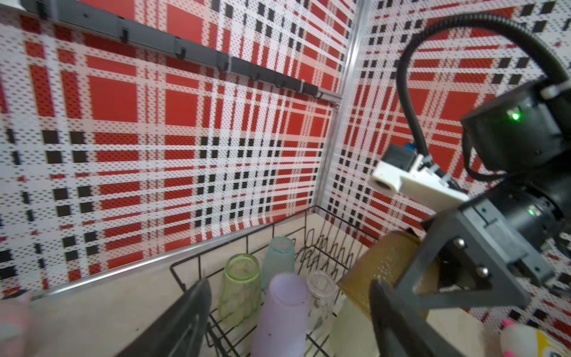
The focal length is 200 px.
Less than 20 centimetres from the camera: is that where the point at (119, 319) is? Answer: no
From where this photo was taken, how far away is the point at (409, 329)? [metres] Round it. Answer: The camera is 0.06 metres from the point at (409, 329).
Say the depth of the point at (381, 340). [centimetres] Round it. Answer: Depth: 8 centimetres.
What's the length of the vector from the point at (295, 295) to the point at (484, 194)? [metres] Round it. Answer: It's about 0.24 metres.
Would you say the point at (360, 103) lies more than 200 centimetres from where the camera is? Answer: no
